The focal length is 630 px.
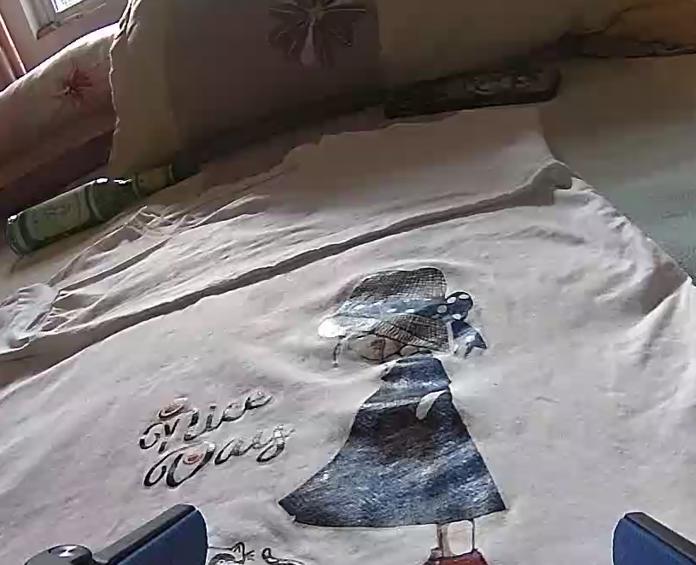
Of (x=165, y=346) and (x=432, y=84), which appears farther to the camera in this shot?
(x=432, y=84)

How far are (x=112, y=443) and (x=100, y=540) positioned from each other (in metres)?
0.060

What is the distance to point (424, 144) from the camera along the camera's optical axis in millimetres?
471

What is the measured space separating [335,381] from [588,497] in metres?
0.120

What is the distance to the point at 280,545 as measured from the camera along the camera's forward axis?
193 mm

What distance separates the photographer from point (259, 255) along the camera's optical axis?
0.396 m

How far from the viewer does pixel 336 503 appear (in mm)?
201

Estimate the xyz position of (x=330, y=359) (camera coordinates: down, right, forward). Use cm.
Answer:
(3.3, -0.8, 27.4)

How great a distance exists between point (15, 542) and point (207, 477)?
0.103m

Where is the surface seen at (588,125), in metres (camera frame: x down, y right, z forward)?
(-0.116, 0.168, 0.425)

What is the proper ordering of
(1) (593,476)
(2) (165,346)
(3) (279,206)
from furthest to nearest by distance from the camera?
(3) (279,206)
(2) (165,346)
(1) (593,476)

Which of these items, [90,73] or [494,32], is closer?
[494,32]

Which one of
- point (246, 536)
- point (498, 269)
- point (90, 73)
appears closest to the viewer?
point (246, 536)

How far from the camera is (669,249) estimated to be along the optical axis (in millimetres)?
254

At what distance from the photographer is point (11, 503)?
26.4cm

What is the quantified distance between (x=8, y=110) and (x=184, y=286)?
28.47 inches

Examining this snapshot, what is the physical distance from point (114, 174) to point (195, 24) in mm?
200

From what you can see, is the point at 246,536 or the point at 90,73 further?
the point at 90,73

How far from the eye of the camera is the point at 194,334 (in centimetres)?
33.6

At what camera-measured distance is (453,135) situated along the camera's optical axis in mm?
468

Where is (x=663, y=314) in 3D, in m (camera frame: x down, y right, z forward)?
(0.010, 0.120, 0.223)

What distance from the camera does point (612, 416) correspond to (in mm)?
192

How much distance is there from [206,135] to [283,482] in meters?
0.546
